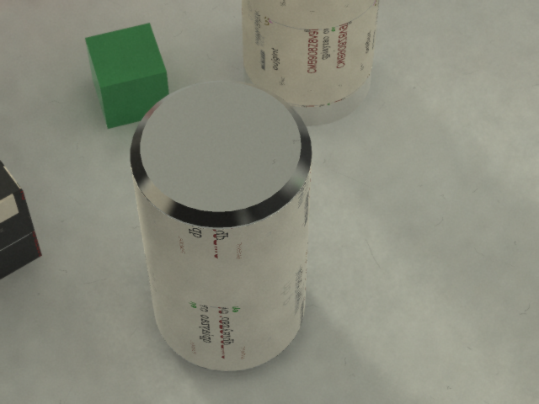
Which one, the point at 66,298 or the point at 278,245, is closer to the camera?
the point at 278,245

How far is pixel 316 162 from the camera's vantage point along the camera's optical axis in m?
0.60

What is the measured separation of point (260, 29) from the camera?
22.31 inches

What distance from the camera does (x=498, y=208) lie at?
23.00 inches

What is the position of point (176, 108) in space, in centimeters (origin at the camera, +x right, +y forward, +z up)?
(-3.4, 46.2, 3.4)

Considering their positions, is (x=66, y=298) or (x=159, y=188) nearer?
(x=159, y=188)

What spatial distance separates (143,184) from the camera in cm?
44.7

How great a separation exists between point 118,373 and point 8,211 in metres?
0.08

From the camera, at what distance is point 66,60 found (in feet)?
2.08

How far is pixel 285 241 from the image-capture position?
46.5 centimetres

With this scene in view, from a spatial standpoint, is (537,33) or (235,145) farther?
(537,33)

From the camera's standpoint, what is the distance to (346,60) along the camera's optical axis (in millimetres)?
576

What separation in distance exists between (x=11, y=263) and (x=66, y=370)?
5.7cm

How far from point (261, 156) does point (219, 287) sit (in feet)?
0.18

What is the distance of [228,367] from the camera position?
530mm

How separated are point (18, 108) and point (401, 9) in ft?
0.66

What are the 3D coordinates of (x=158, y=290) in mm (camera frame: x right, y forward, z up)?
(-44, 503, -35)
